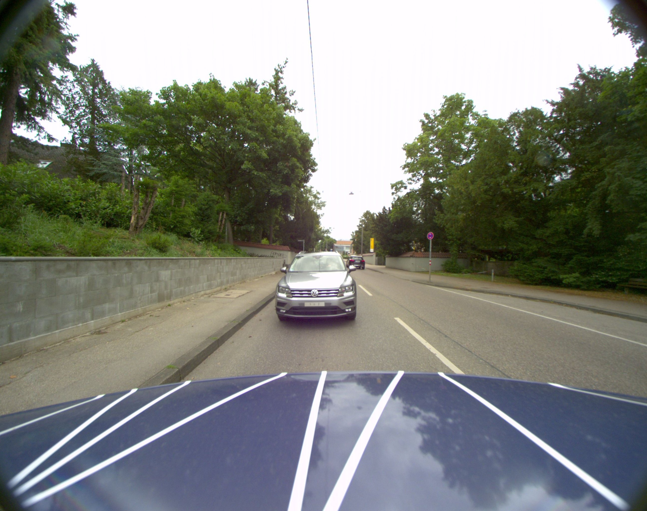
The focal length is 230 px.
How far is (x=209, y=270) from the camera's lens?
25.4ft

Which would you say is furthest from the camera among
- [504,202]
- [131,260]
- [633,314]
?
[504,202]

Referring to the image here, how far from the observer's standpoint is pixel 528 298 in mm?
9164

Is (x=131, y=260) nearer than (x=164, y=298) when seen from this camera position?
No

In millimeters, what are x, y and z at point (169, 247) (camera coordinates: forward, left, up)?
(7662, 5245, 339)

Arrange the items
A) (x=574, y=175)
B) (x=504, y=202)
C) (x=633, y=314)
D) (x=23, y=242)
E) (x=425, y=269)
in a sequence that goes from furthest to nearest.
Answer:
(x=425, y=269), (x=504, y=202), (x=574, y=175), (x=633, y=314), (x=23, y=242)

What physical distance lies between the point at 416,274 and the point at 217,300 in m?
17.1

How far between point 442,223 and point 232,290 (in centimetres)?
1446

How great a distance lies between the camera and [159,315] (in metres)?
5.38

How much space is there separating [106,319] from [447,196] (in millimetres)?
15664

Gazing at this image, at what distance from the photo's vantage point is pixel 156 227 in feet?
32.1

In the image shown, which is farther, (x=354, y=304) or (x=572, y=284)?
(x=572, y=284)

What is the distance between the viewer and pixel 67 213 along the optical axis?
652cm

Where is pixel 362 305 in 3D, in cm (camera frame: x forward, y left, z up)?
(736, -123, -153)

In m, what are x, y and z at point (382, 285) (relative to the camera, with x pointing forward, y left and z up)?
(12.40, -3.13, -1.48)

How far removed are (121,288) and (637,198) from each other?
51.8 feet

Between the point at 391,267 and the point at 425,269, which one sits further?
the point at 391,267

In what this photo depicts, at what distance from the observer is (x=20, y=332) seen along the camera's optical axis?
2.92 m

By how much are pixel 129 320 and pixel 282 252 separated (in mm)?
18897

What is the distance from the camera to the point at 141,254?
285 inches

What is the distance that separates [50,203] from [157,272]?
424 centimetres

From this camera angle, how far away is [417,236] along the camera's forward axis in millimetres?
23460

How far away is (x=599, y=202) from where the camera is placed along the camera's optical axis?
9.64 m
